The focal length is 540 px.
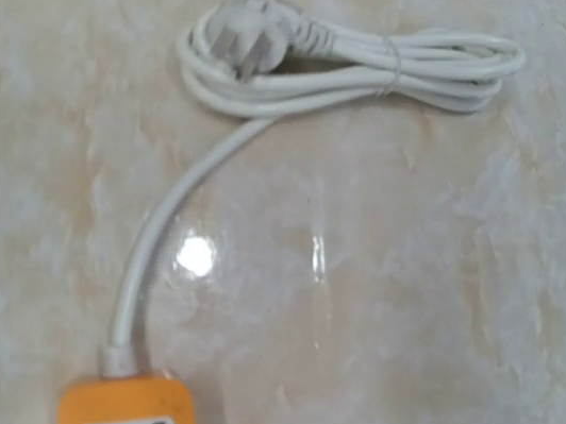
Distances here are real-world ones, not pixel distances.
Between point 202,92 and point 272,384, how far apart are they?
0.432 ft

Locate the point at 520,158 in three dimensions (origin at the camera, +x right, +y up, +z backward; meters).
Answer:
(0.139, 0.031, -0.302)

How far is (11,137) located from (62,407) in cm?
11.4

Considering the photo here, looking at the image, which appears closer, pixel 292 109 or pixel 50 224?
pixel 50 224

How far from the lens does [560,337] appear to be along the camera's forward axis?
288 mm

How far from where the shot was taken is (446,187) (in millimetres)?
280

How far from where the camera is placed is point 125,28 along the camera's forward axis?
23.9 cm

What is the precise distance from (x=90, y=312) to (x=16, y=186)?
6.1 centimetres

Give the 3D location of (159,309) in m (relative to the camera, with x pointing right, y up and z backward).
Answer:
(-0.052, -0.041, -0.221)

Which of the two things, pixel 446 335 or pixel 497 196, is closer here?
pixel 446 335

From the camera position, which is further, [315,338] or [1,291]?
[315,338]

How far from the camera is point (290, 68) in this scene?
10.24 inches

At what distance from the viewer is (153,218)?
0.226 metres

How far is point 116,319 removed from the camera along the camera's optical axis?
212mm

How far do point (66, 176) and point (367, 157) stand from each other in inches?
5.60

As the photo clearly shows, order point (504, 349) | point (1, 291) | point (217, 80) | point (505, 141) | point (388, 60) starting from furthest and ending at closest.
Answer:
point (505, 141), point (504, 349), point (388, 60), point (217, 80), point (1, 291)

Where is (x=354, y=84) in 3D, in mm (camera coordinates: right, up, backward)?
(33, 59, -247)

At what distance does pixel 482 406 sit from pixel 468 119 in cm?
15.6

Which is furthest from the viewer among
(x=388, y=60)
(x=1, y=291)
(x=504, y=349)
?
(x=504, y=349)

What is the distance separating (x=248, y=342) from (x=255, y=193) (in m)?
0.066

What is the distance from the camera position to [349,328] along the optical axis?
24.7cm

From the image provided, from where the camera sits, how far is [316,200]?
254mm

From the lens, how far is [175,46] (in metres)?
0.246
